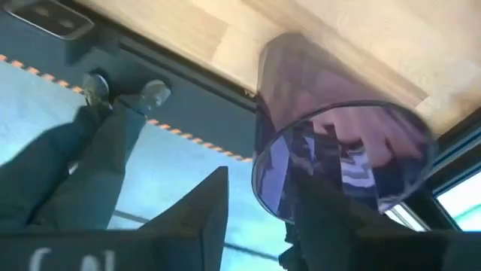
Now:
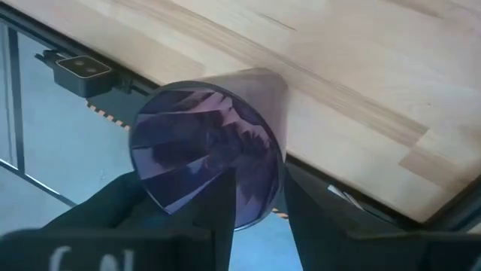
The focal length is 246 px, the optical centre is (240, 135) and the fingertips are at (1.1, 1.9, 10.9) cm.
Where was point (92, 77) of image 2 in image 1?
[77, 37]
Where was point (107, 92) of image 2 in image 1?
[86, 53]
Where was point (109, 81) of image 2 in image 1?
[89, 39]
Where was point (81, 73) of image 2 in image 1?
[57, 30]
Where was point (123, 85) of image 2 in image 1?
[108, 44]
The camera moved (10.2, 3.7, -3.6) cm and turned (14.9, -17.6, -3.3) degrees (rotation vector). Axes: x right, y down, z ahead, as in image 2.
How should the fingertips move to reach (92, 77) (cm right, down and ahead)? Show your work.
Same point in image 1: (77, 37)
Lens distortion: small
With the camera's turn undone = (77, 37) rotated by (-14.9, 17.6, 3.3) degrees = (179, 108)
Shift in x = 179 - 92 = 87 px
Pixels from centre = 179 - 240 = -61 px
Depth = (focal length * move right - pixels from centre * move ahead) / shift = (246 * 10.2 - (-61) * (-3.6)) / 87 = (2509.2 - 219.6) / 87 = 2289.6 / 87 = 26.3 cm
Right of the camera = (x - centre x) * depth / focal length = (92 - 240) * 26.3 / 246 = -15.8 cm
Down from the camera = (y - centre y) * depth / focal length = (77 - 135) * 26.3 / 246 = -6.2 cm
Offset = (right, down, depth) - fingertips = (-15.8, -6.2, 26.3) - (1.1, 1.9, 10.9) = (-16.9, -8.1, 15.4) cm
Would the fingertips close on that exact spot? no
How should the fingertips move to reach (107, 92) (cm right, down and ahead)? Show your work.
Same point in image 1: (86, 53)
Lens distortion: small
With the camera's turn undone = (86, 53) rotated by (-14.9, 17.6, 3.3) degrees = (184, 120)
Shift in x = 184 - 107 = 77 px
Pixels from centre = 184 - 240 = -56 px
Depth = (focal length * move right - pixels from centre * move ahead) / shift = (246 * 10.2 - (-56) * (-3.6)) / 77 = (2509.2 - 201.6) / 77 = 2307.6 / 77 = 30.0 cm
Right of the camera ~ -16.3 cm
Down from the camera ~ -5.4 cm
Offset = (right, down, depth) - fingertips = (-16.3, -5.4, 30.0) - (1.1, 1.9, 10.9) = (-17.4, -7.3, 19.1) cm
Would the fingertips close on that exact spot? no
